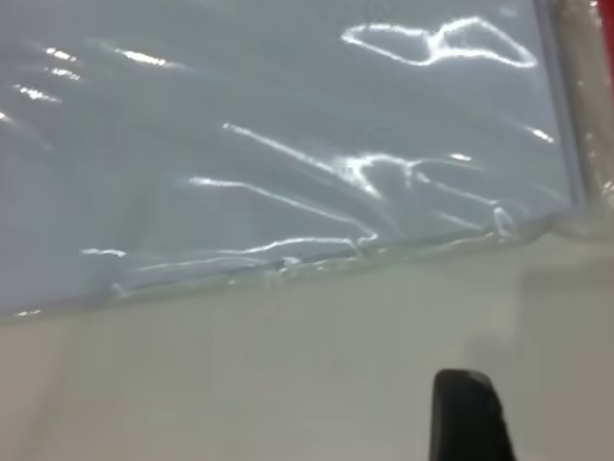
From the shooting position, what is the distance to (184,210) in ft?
0.69

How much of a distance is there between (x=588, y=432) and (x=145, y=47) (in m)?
0.13

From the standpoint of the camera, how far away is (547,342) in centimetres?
18.6

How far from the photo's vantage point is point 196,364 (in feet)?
0.71

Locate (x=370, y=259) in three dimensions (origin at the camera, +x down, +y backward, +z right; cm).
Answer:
(0.7, -19.6, 1.4)

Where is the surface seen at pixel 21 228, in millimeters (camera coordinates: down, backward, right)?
(-1, -230, -76)

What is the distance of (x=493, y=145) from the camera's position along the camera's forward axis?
7.25 inches

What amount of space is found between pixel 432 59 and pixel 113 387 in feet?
0.39

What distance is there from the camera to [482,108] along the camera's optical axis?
0.601 feet

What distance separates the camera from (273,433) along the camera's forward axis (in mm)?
214

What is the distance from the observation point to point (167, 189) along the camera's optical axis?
211 millimetres

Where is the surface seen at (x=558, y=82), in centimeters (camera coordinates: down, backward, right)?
(-3.1, -17.8, 5.2)

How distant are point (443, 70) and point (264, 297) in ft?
0.22

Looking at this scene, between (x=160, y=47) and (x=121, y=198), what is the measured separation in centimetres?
4.0

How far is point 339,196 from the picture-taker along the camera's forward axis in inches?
7.68

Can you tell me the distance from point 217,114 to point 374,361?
6.9cm

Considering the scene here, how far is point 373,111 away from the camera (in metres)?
0.19
